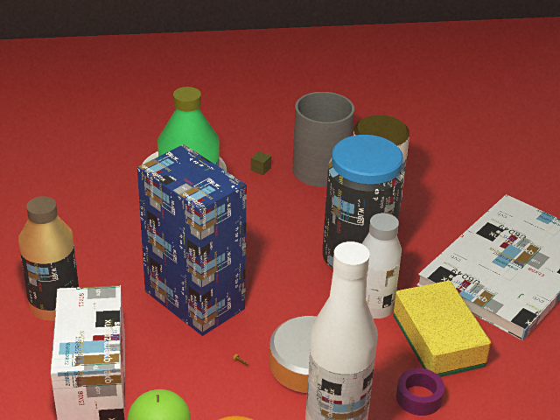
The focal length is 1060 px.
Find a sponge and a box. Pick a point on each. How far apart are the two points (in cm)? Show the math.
Sponge: at (441, 329), depth ≈ 110.6 cm
Box: at (193, 237), depth ≈ 106.4 cm
Offset across the image ≈ 27.3 cm
Depth offset = 110.6 - 106.4 = 4.2 cm
Distance = √(offset across the image² + depth offset²) = √(27.3² + 4.2²) = 27.6 cm
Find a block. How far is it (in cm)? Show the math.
Position in the image: (261, 163)
Opposite edges: (257, 172), (265, 153)
Size in pixels = √((265 - 257)² + (172 - 153)²) = 21 px
True size ≈ 2.7 cm
Depth = focal length · true size / size in pixels = 1060 · 2.7 / 21 = 136.3 cm
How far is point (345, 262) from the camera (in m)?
0.89
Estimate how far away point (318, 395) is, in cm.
97.6
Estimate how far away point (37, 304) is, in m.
1.14
